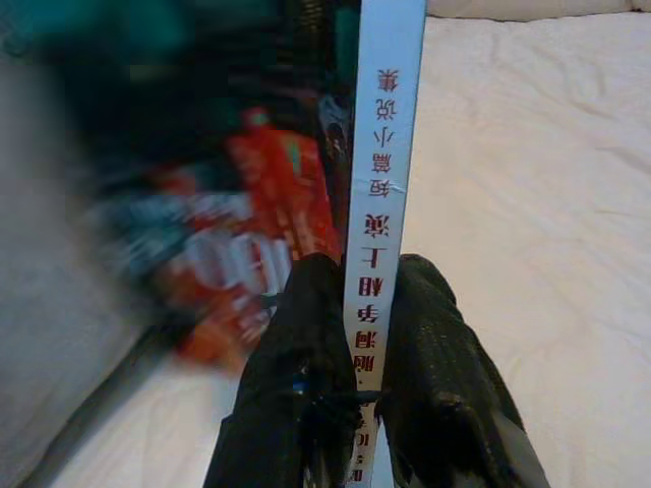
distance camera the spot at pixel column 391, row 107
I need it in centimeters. 6.3
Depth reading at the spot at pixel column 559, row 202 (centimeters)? 38.7
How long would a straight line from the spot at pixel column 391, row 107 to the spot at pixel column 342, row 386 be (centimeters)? 4.4
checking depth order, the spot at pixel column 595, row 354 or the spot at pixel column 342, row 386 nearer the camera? spot at pixel column 342, row 386
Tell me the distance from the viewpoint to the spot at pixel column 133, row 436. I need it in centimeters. 24.4
